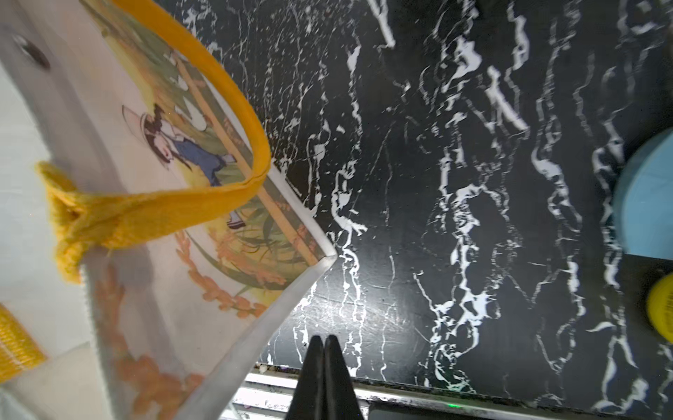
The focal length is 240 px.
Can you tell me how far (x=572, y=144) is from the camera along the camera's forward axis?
0.245 metres

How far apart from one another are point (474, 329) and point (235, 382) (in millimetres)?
262

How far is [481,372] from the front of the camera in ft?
0.849

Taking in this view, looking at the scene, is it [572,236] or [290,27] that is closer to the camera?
[572,236]

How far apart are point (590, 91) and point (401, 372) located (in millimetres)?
345

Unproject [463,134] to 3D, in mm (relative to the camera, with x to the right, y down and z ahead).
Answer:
(153, -82, 263)

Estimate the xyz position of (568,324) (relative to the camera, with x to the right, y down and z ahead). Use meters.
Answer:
(0.252, 0.108, 0.245)

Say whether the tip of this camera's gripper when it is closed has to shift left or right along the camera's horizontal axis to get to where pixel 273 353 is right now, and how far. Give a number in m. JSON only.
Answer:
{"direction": "left", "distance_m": 0.069}

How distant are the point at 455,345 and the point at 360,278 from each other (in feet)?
0.407

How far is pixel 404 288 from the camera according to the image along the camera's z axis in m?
0.273

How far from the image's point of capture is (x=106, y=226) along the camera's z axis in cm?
7.7

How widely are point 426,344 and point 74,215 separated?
1.008 feet

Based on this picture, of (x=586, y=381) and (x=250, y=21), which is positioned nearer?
(x=586, y=381)

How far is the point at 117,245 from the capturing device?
0.266 feet

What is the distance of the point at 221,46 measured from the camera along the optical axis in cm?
31.3

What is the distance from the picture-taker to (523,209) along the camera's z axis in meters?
0.252

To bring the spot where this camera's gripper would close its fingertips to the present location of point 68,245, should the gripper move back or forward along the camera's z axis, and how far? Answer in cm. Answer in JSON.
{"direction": "back", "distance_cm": 2.5}

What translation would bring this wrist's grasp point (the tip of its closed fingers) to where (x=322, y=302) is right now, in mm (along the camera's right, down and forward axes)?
(-6, 52, 194)

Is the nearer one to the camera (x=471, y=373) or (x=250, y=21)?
(x=471, y=373)

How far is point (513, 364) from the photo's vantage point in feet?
0.831

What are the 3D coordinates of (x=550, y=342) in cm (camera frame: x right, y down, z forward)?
(23.6, 12.8, 24.7)

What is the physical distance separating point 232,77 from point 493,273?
0.387 meters

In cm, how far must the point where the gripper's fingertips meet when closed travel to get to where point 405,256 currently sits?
20.0

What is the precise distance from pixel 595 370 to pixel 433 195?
230 mm

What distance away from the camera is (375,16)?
280 millimetres
